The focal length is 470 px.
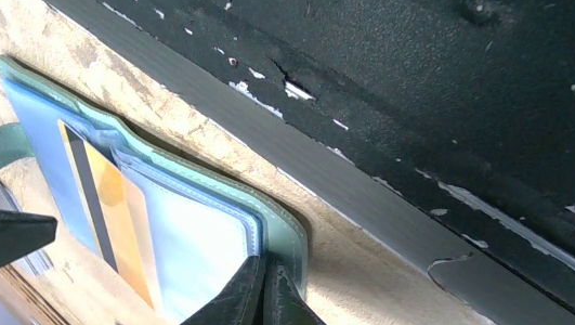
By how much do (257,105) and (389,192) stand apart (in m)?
0.04

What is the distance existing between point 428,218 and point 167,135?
0.09 metres

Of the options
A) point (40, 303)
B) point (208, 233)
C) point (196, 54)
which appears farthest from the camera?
point (40, 303)

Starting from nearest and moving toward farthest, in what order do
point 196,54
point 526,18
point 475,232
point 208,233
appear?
point 526,18 < point 475,232 < point 196,54 < point 208,233

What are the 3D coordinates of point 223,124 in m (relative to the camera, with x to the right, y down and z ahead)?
(-0.018, -0.011, 0.132)

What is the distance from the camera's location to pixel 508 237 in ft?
0.29

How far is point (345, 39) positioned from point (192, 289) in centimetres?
12.9

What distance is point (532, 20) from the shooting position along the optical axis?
2.62 inches

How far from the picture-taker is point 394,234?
0.369 ft

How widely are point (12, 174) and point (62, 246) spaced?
0.06 m

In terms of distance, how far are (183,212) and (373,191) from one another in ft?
0.23

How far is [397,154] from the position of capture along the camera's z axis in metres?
0.09

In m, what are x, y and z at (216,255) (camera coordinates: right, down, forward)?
(-0.024, 0.032, 0.157)

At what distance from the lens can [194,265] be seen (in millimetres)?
170

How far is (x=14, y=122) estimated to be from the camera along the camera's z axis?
0.24 metres

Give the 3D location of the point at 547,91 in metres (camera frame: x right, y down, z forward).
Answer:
(0.039, -0.011, 0.070)

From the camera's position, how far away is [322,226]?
0.420ft

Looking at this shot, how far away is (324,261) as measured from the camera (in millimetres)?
136

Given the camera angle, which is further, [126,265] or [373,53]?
[126,265]

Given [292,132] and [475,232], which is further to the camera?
[292,132]

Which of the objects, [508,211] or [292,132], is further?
[292,132]

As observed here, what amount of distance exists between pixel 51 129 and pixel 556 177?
179 millimetres

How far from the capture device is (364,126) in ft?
0.31
